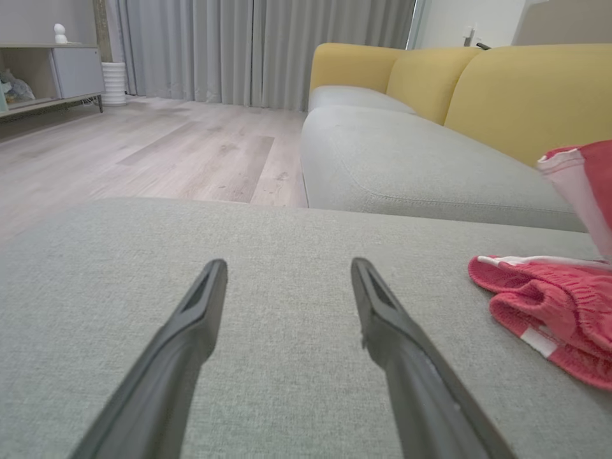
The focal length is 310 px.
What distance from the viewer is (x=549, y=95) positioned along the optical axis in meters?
0.916

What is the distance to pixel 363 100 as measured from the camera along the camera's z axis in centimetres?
188.9

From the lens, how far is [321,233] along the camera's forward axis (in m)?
0.339

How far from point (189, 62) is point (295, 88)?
1.122m

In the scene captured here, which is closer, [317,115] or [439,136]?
[439,136]

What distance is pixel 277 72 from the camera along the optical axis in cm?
325.8

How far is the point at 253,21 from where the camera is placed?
3.039 meters

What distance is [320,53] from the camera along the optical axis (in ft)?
8.477

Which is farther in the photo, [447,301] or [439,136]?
[439,136]

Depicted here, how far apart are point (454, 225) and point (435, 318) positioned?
0.214 metres

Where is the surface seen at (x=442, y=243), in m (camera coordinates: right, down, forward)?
(0.149, 0.015, 0.348)

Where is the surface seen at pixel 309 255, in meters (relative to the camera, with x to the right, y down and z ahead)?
(0.003, 0.024, 0.291)

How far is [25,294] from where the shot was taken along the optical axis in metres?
0.215

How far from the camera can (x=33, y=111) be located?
87.14 inches

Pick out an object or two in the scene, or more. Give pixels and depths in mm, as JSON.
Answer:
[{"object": "garment", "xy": [567, 318], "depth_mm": 201}, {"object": "yellow backrest", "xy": [549, 89], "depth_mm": 921}]

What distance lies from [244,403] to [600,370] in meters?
0.218

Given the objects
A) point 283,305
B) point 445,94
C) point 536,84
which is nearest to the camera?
point 283,305

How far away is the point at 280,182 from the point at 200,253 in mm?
1247
